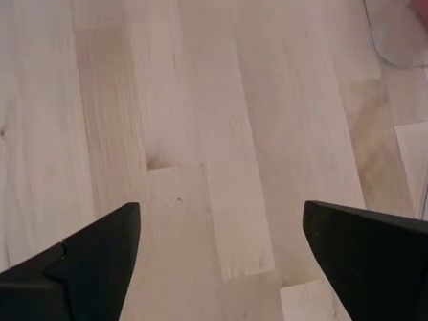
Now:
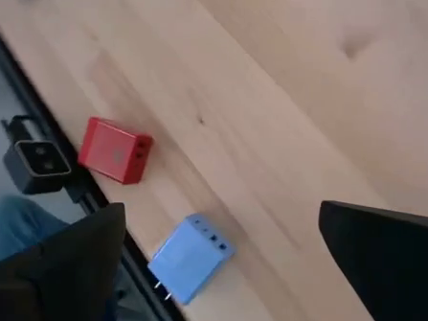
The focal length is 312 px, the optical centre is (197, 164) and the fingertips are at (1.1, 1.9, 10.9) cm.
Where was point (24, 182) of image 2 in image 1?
out of view
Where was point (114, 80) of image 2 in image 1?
out of view
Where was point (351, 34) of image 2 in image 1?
[163, 150]
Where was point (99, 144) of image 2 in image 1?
out of view
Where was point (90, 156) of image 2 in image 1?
out of view
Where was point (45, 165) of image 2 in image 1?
out of view
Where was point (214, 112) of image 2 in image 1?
[19, 133]
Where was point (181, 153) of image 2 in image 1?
out of view
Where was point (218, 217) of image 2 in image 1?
out of view
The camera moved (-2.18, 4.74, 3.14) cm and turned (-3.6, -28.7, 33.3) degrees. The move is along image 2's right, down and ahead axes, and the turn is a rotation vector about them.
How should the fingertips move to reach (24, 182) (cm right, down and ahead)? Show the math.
In image 1: out of view, so can't triangulate
Estimated depth ≈ 27.6 cm
Right of the camera = (x − centre x) × depth / focal length = (24 − 197) × 27.6 / 312 = -15.3 cm
Down from the camera = (y − centre y) × depth / focal length = (182 − 164) × 27.6 / 312 = 1.6 cm
From the fingertips = (right, down, depth) − fingertips = (-15.3, 1.6, 27.6) − (1.1, 1.9, 10.9) = (-16.4, -0.3, 16.7) cm
Would closing now pinch that exact spot? no
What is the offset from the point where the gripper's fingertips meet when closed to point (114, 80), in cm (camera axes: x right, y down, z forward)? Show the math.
In image 1: out of view, so can't triangulate
Estimated depth ≈ 30.3 cm
Right of the camera = (x − centre x) × depth / focal length = (114 − 197) × 30.3 / 312 = -8.1 cm
Down from the camera = (y − centre y) × depth / focal length = (80 − 164) × 30.3 / 312 = -8.2 cm
From the fingertips = (right, down, depth) − fingertips = (-8.1, -8.2, 30.3) − (1.1, 1.9, 10.9) = (-9.2, -10.1, 19.4) cm
Would closing now pinch that exact spot? no
